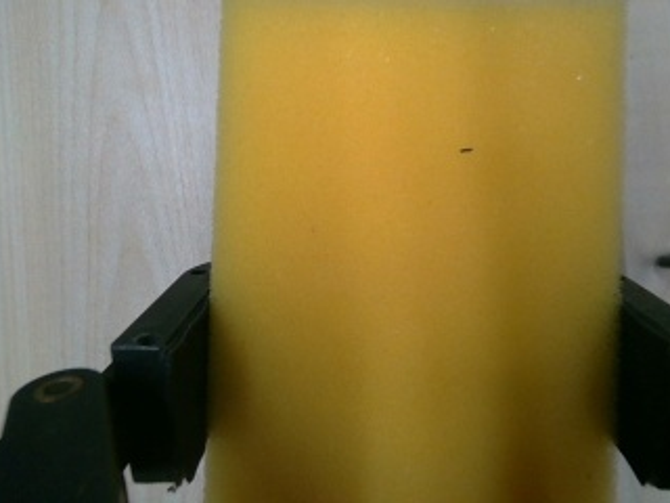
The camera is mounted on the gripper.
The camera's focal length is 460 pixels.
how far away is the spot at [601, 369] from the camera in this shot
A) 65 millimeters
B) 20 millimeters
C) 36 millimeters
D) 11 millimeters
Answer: A)
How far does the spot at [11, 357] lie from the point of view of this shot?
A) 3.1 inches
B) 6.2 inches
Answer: B)
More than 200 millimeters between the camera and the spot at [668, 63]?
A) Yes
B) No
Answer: B)
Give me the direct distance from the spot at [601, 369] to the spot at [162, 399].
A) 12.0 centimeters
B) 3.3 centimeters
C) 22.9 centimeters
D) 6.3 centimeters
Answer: D)
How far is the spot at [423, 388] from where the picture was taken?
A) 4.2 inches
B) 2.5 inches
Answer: B)
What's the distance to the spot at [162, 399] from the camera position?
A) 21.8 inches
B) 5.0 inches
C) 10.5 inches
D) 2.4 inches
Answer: D)
